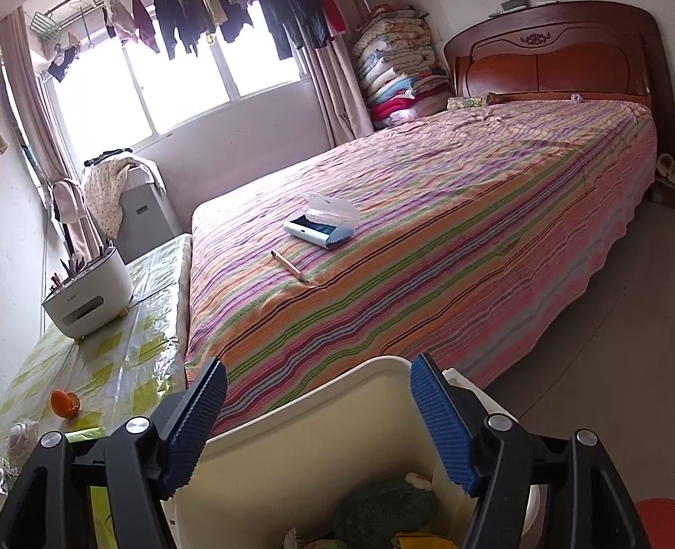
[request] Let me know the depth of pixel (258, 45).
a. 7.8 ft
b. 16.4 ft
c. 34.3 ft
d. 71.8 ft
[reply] a.
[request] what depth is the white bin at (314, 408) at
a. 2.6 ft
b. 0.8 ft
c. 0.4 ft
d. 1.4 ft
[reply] b.
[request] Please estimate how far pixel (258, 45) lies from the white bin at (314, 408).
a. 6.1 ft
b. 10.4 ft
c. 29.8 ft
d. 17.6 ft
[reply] b.
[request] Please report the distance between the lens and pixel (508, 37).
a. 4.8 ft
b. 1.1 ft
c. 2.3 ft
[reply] a.
